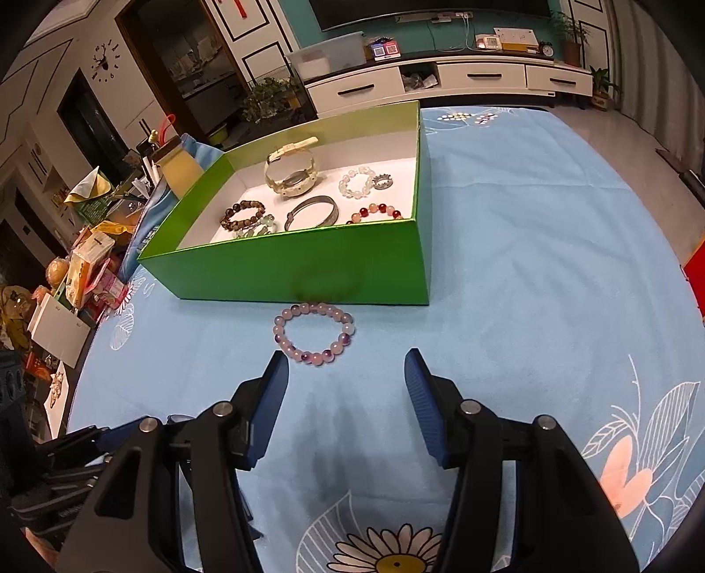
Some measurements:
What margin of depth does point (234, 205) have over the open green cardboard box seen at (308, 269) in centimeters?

The depth of point (234, 205) exceeds that of the open green cardboard box seen at (308, 269) by 17.0 centimeters.

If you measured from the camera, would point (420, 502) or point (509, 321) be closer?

Between point (420, 502) and point (509, 321), the one closer to the camera is point (420, 502).

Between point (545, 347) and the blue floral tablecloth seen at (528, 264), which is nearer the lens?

The blue floral tablecloth seen at (528, 264) and point (545, 347) differ in depth, and the closer of them is point (545, 347).

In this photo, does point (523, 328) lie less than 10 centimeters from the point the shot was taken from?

No

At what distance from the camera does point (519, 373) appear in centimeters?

In camera coordinates, point (519, 373) has a depth of 12.8 centimeters.

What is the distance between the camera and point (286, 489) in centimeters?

Point (286, 489) is at a depth of 12.8 centimeters.

